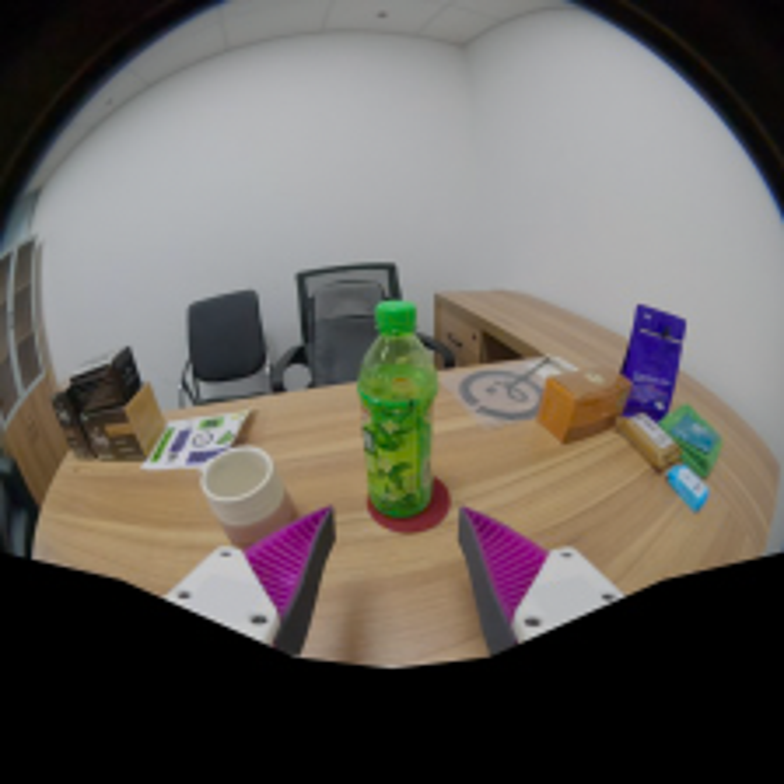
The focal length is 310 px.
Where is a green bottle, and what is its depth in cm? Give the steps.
Location: (400, 414)
Opposite edges: (362, 407), (432, 407)
Size in the image = 432 - 362 = 70 px
Actual size ≈ 5.2 cm
Depth = focal length * actual size / size in the image = 310 * 5.2 / 70 = 23.0 cm
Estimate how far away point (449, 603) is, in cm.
20.1
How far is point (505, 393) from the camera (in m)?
0.496
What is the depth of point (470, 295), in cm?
121.6
